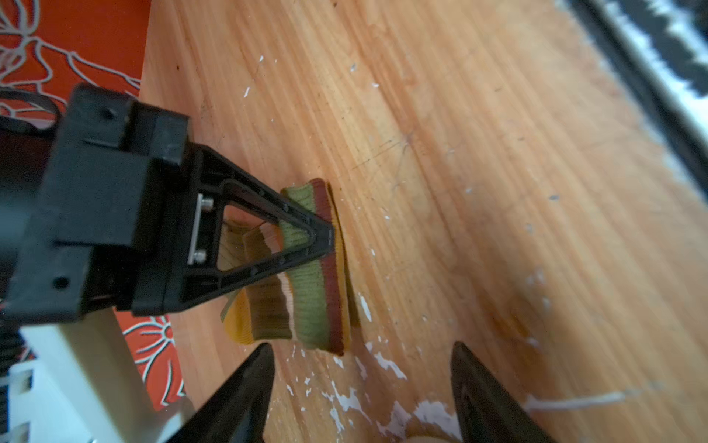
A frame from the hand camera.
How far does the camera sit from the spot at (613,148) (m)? 0.076 meters
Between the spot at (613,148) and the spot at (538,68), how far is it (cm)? 3.4 centimeters
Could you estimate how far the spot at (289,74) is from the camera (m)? 0.175 meters
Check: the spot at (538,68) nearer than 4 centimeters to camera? No
